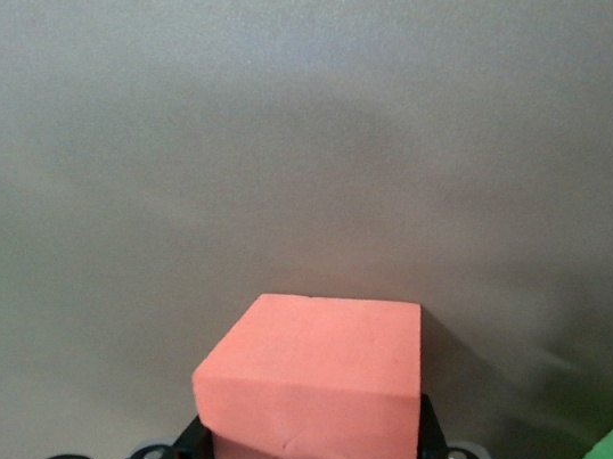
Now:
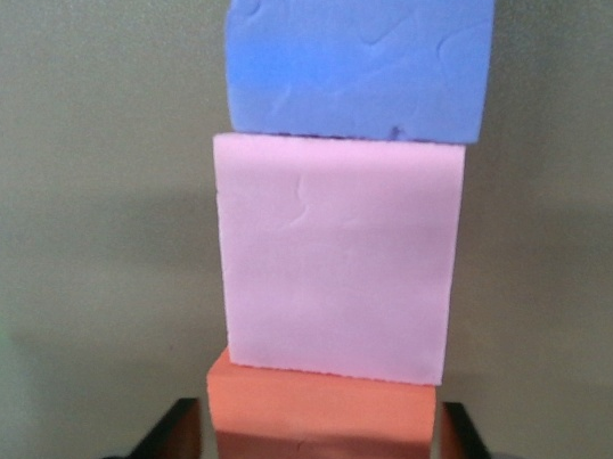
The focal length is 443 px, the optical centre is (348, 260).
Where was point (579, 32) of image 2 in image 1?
out of view
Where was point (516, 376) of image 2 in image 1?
out of view
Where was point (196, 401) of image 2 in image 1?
on the gripper
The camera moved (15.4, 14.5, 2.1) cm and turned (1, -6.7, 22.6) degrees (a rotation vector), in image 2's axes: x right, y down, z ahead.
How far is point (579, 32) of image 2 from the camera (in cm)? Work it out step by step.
In image 1: out of view, so can't triangulate
Depth: about 13.3 cm
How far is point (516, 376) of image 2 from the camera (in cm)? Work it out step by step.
In image 1: out of view, so can't triangulate
Depth: about 17.6 cm
